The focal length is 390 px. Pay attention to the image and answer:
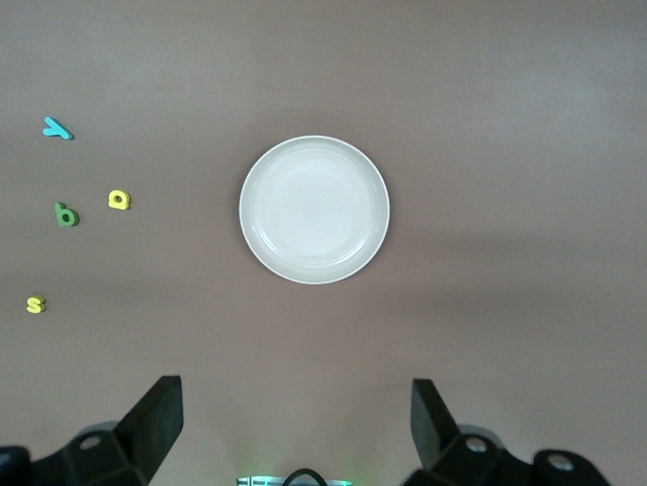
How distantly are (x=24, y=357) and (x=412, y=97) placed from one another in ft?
2.260

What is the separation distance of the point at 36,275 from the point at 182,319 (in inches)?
8.59

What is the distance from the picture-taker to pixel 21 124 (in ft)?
1.675

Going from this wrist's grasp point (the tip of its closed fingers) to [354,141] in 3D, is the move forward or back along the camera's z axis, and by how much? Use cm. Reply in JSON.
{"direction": "forward", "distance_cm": 35.2}

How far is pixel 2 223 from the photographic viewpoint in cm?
54.5

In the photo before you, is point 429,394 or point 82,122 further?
point 82,122

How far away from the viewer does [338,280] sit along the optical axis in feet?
1.779

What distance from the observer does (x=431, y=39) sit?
484 millimetres

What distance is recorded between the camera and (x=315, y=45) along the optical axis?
48.6 centimetres

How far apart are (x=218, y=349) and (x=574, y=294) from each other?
0.535 m

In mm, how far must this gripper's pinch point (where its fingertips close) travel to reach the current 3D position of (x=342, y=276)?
380

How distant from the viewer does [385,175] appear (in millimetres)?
526

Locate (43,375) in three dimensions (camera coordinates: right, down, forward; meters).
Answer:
(-0.442, 0.204, 0.606)

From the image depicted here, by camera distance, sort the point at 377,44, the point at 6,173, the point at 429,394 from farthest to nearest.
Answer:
the point at 6,173 > the point at 377,44 > the point at 429,394

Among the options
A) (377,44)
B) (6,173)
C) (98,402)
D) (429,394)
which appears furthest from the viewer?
(98,402)

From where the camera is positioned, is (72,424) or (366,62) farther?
(72,424)

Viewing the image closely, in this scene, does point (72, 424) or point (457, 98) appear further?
point (72, 424)

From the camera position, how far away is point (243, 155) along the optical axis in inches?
20.50

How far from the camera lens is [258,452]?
0.641 m

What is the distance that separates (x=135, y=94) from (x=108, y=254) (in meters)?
0.225

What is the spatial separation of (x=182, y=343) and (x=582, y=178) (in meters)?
0.619

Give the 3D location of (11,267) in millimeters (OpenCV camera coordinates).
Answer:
(-456, 34, 561)

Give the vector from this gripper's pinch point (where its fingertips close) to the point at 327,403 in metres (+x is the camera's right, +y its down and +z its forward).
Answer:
(0.012, 0.191, 0.453)

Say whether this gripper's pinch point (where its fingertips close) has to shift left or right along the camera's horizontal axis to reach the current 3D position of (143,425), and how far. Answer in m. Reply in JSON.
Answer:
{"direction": "left", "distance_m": 0.044}

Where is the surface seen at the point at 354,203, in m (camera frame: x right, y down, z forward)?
(0.038, -0.056, 0.532)

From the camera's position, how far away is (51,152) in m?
0.520

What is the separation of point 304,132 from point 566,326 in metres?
0.477
